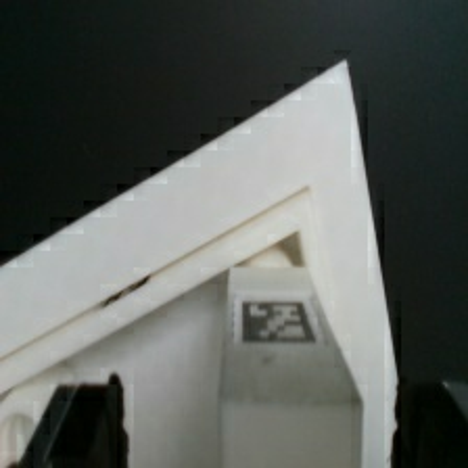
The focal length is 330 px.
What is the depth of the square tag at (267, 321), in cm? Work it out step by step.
Actual span ≈ 2.0 cm
Edge pixels: (243, 321), (310, 321)
Apparent span = 310 − 243 = 67 px
Depth = focal length × actual span / apparent span = 330 × 2.0 / 67 = 9.9 cm
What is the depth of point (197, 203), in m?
0.121
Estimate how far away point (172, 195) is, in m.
0.121
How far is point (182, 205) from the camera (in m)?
0.121
